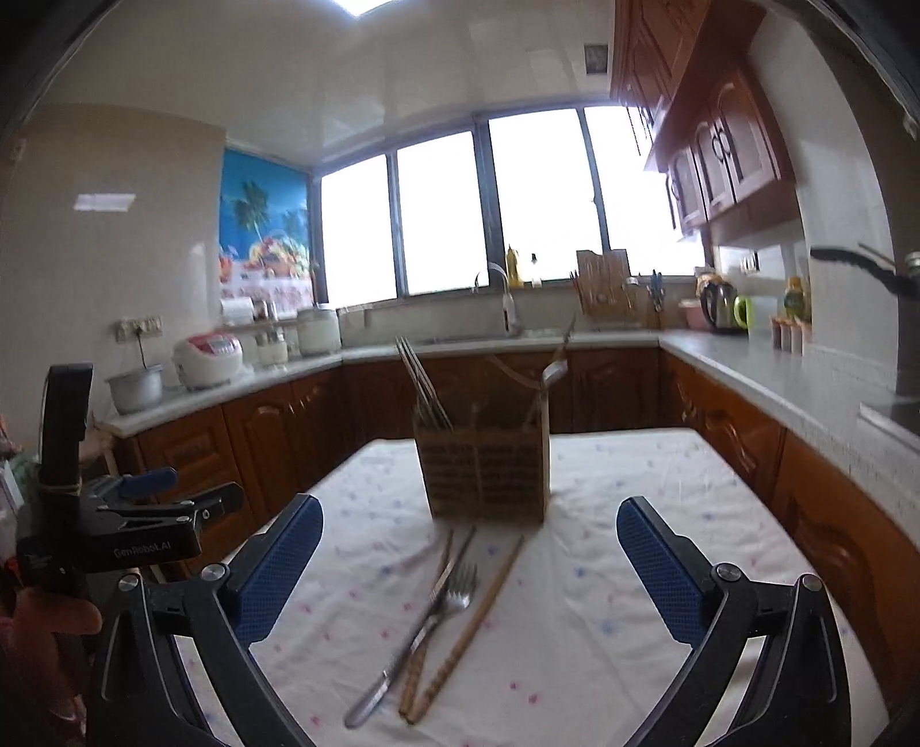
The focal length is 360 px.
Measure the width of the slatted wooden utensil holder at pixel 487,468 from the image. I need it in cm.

14.9cm

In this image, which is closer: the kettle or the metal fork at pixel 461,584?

the metal fork

